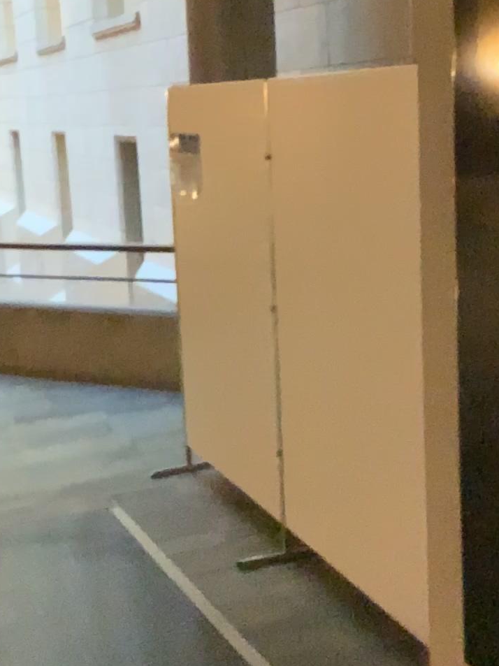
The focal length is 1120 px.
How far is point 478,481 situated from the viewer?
8.67 ft

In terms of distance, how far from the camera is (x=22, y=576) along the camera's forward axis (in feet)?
14.4

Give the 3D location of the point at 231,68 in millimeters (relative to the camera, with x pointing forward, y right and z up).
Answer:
(4769, -75, 1144)

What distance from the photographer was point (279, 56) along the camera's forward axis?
4298mm

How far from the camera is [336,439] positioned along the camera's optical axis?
159 inches

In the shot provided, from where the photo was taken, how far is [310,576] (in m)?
4.43

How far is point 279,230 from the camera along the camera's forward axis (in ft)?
14.5

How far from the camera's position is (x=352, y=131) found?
3590 mm

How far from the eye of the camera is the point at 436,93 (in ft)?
8.28

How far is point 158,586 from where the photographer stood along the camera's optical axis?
424 centimetres

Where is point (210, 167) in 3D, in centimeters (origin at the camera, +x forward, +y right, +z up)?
(492, -17, 73)

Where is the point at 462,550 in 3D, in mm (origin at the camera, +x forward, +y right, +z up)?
(2745, 516, -525)
